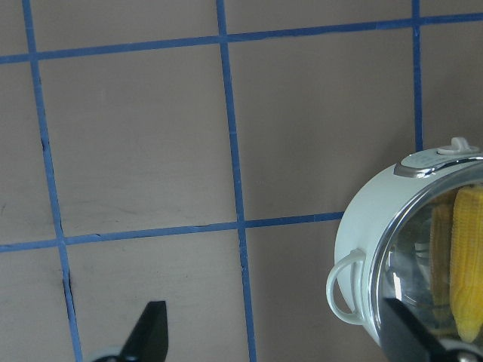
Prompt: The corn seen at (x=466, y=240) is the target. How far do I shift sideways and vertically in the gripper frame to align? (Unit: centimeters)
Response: right: 23.3 centimetres and down: 3.1 centimetres

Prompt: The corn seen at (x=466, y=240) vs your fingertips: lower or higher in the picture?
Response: higher

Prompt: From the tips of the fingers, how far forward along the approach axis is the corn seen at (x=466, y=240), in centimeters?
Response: 22.0 centimetres

